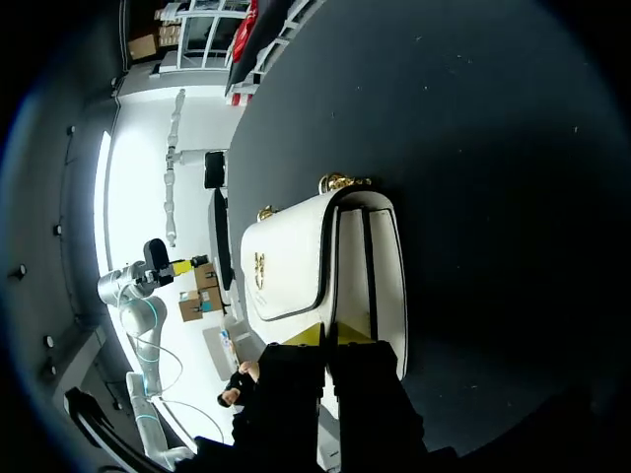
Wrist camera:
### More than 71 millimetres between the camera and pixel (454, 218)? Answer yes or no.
Yes

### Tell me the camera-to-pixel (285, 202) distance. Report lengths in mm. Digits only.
266

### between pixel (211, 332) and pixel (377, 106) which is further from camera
pixel (211, 332)

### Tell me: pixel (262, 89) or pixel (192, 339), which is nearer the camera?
pixel (262, 89)

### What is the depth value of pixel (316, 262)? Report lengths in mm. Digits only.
111

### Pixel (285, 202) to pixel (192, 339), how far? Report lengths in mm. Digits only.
3157

